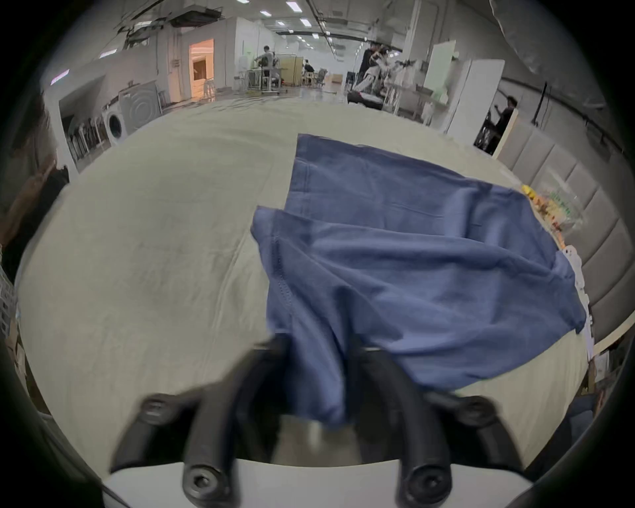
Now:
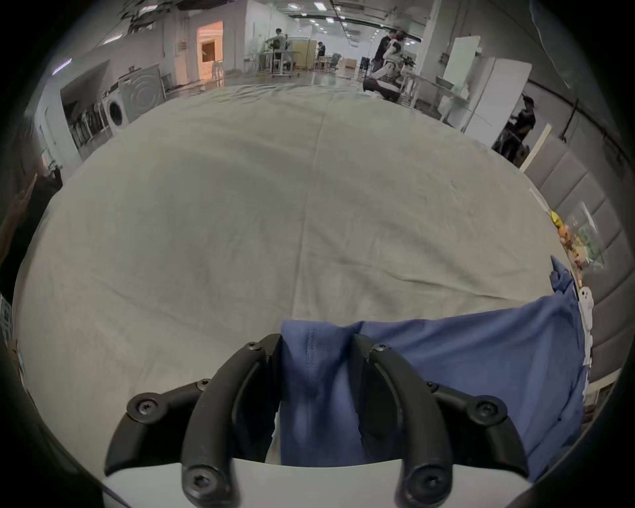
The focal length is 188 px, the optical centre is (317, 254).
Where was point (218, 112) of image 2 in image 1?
[221, 116]
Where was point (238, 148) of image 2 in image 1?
[240, 133]
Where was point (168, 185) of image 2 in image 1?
[192, 151]
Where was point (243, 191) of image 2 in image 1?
[244, 150]
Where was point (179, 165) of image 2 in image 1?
[198, 143]
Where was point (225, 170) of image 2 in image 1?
[232, 142]
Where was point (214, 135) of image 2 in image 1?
[222, 128]
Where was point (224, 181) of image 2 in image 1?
[232, 146]
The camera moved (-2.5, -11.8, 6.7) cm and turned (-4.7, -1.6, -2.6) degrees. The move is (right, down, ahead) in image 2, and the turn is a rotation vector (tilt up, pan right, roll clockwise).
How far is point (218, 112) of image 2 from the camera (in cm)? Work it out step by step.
In image 1: (221, 116)
Lens distortion: too large to triangulate
Depth by eye ≈ 28.1 cm
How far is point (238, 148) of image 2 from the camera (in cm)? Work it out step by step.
In image 1: (240, 133)
Lens distortion: too large to triangulate
Depth by eye ≈ 19.4 cm
